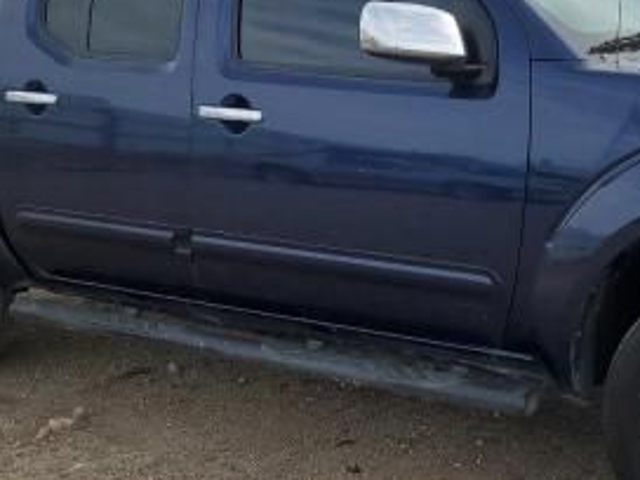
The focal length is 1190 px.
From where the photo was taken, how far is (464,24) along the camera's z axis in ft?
11.1

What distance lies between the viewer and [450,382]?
136 inches

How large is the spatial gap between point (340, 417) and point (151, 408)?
0.75 m

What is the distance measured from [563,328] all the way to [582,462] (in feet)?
2.72

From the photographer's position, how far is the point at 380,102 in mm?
3504

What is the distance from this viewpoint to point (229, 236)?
12.8 feet

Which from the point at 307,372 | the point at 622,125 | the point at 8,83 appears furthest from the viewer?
the point at 8,83

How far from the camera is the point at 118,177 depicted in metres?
4.14

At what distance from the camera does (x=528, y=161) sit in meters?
3.25

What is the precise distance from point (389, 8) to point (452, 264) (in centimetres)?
76

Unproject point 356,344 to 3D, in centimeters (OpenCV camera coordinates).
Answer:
(12, 34, 382)

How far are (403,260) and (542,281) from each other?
0.45 metres

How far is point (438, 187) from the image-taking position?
11.1 ft

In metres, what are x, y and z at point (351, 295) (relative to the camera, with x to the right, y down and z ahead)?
(0.10, 0.17, 3.68)

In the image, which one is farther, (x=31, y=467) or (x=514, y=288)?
(x=31, y=467)

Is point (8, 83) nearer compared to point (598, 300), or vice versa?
point (598, 300)

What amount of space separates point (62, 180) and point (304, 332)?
1.06 metres

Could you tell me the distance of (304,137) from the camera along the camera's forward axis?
3645mm

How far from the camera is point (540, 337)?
3331 mm

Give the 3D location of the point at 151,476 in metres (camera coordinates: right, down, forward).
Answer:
(-0.54, 0.77, 3.97)

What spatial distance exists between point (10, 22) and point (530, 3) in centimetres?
208

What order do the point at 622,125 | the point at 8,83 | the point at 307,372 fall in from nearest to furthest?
the point at 622,125 → the point at 307,372 → the point at 8,83

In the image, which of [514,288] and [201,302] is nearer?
[514,288]
